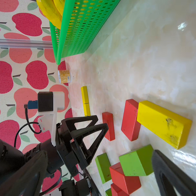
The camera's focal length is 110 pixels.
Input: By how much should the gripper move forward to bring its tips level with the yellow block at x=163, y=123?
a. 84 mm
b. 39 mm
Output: b. 39 mm
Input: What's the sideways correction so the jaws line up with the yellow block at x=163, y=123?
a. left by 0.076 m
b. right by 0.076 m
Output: b. right by 0.076 m
